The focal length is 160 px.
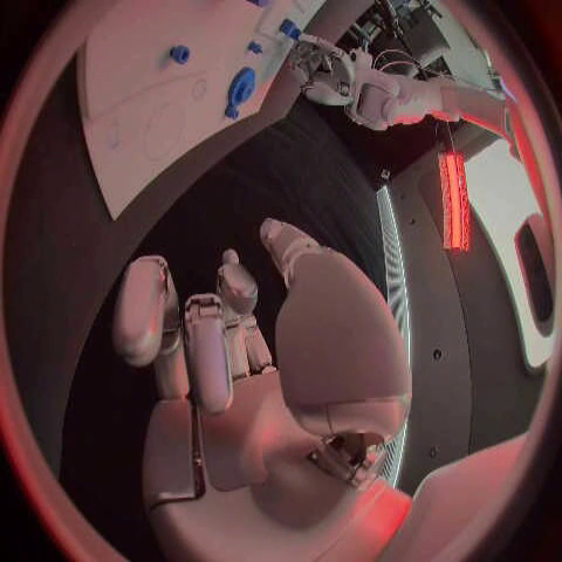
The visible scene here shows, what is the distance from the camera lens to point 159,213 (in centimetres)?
23.8

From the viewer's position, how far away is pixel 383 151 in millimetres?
1798

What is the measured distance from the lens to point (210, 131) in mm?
216

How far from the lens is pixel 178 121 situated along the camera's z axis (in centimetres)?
13.6

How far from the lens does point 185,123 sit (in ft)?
0.493

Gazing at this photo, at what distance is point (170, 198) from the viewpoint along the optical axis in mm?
246

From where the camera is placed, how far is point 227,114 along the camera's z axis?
8.22 inches
